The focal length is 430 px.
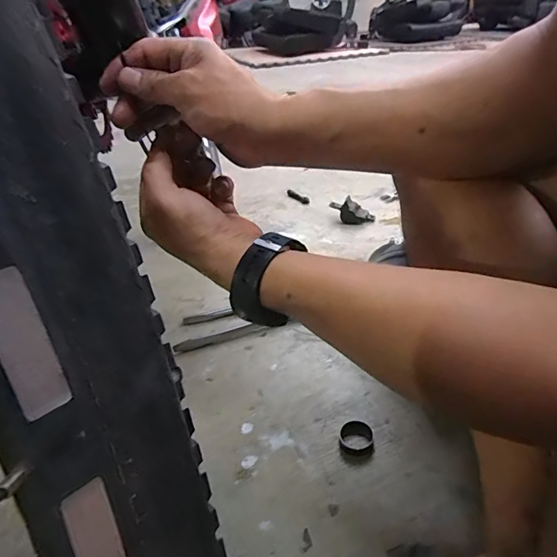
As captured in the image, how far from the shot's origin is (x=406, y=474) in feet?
1.188

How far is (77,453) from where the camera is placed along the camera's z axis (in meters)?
0.117

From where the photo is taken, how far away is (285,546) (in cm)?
32.4

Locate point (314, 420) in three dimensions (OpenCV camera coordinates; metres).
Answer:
(0.036, 0.138, 0.419)

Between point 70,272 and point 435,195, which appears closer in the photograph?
point 70,272

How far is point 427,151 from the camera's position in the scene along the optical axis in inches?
13.55

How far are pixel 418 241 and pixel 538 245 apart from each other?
0.105 metres

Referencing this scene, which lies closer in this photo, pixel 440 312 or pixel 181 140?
pixel 440 312

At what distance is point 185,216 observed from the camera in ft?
1.075

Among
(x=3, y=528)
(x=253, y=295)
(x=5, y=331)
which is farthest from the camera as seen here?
(x=3, y=528)

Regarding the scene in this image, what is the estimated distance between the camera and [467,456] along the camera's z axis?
0.369 m

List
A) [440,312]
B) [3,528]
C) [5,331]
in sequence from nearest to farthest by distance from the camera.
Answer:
1. [5,331]
2. [440,312]
3. [3,528]

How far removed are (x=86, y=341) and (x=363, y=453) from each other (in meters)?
0.321

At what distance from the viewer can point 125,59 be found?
34.7cm

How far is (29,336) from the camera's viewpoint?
0.362ft

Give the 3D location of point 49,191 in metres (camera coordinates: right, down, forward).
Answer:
(-0.061, -0.023, 0.119)

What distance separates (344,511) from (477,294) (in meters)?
0.213

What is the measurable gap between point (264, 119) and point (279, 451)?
28.6 cm

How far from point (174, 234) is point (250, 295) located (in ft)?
0.251

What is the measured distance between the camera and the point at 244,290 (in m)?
0.319

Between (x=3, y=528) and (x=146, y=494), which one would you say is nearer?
(x=146, y=494)

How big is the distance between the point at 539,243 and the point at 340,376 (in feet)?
0.761

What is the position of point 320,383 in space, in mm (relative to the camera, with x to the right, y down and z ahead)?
(45, 112, 459)
